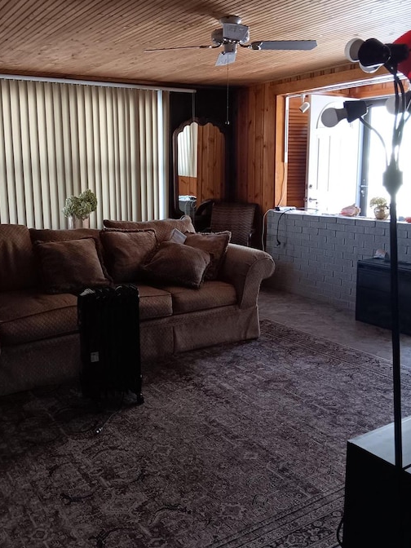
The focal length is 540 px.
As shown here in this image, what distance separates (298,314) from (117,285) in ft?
6.34

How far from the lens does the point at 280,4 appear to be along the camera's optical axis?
336 centimetres

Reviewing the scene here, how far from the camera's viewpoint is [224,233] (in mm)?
4587

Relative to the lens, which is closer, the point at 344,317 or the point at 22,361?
the point at 22,361

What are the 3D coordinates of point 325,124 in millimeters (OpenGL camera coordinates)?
(378, 471, -1697)

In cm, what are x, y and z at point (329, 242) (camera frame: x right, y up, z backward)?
(129, 33, -562)

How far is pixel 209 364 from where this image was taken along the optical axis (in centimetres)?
381

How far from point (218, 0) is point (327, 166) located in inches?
135

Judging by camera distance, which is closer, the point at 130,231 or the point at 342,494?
the point at 342,494

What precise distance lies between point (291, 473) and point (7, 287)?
2435mm

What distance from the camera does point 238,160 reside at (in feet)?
22.3

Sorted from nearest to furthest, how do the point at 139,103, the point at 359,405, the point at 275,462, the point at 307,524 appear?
1. the point at 307,524
2. the point at 275,462
3. the point at 359,405
4. the point at 139,103

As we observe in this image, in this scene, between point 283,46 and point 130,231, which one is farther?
point 130,231

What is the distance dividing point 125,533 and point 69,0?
9.45 feet

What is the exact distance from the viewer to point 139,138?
620 centimetres

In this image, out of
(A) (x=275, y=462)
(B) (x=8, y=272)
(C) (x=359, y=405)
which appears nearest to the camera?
(A) (x=275, y=462)

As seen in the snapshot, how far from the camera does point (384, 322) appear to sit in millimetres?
4766

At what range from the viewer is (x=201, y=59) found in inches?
194

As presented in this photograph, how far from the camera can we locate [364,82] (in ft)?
17.2

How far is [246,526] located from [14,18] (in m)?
3.33

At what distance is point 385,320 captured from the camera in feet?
15.6

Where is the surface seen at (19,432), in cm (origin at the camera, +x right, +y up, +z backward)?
(-97, -83, -281)

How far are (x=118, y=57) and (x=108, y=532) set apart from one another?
4072 mm
